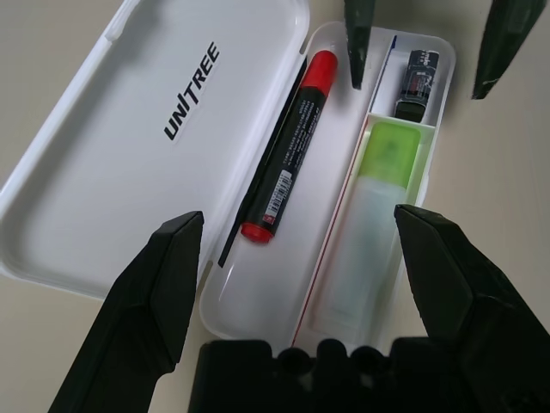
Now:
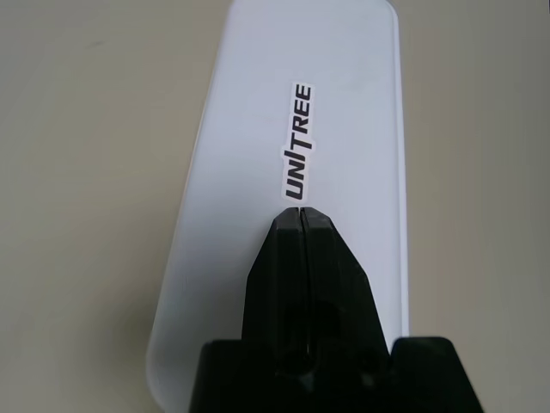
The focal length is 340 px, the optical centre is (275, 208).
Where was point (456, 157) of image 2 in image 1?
[508, 172]
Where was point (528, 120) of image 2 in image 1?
out of view
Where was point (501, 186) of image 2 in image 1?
out of view
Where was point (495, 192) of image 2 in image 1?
[544, 207]
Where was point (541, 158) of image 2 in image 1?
out of view
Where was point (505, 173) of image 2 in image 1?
out of view
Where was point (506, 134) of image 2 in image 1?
out of view
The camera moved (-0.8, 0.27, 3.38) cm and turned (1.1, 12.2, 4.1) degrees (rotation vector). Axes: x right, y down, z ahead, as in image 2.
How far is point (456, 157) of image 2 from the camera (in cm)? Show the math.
In image 1: (508, 172)
Lens distortion: small
Corrected for the turn = (508, 172) rotated by (-1.1, -12.2, -4.1) degrees = (411, 170)
Parallax in x = 411 - 456 = -45 px
Pixels from centre = 411 - 275 = 136 px
Depth = (focal length * move right - pixels from centre * move ahead) / parallax = (340 * (-0.8) - 136 * 3.38) / (-45) = (-272 - 459.68) / (-45) = -731.68 / (-45) = 16.3 cm
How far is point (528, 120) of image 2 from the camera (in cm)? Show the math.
In image 1: out of view, so can't triangulate
Depth: about 17.3 cm
